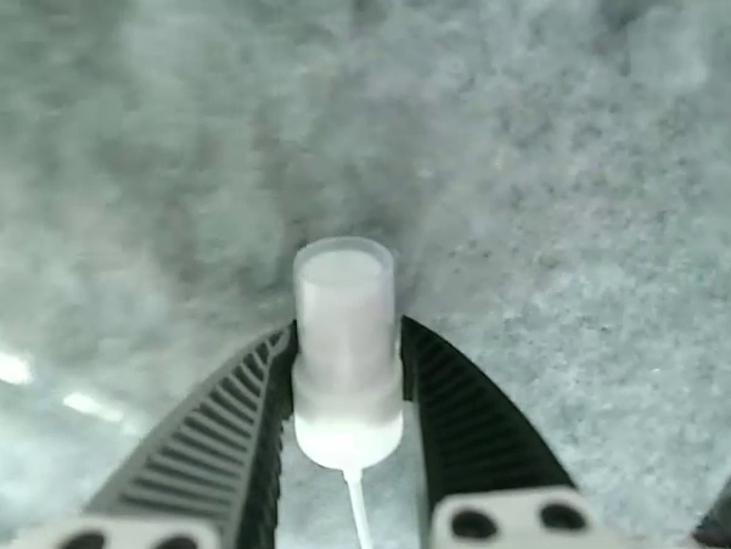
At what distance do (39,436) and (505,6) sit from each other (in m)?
0.15

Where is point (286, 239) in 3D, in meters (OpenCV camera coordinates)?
(-0.017, -0.008, 0.119)

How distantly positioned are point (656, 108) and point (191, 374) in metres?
0.12

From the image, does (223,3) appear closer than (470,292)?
Yes

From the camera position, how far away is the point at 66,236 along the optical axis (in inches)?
4.61

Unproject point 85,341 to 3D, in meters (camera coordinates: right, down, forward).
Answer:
(-0.066, 0.016, 0.132)

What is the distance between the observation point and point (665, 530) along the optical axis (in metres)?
0.18

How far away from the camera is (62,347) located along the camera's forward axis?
0.435 ft

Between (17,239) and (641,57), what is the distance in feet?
0.42

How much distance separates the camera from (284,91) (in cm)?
10.2

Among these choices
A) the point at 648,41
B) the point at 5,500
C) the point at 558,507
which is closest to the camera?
the point at 558,507

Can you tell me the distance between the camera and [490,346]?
138 millimetres

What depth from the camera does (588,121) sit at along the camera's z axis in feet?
0.35

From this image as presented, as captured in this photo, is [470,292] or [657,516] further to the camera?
[657,516]

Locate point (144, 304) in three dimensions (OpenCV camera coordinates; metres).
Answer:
(-0.051, 0.007, 0.127)

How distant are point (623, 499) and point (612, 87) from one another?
0.430 ft

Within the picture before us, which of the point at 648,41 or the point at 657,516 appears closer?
the point at 648,41

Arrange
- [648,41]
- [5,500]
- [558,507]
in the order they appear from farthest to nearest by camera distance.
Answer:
[5,500] → [648,41] → [558,507]

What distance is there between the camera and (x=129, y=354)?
134 mm

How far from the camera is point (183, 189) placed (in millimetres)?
112

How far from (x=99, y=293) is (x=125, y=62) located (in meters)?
0.05

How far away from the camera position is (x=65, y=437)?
14.8 cm

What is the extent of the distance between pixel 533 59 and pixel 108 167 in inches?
3.30
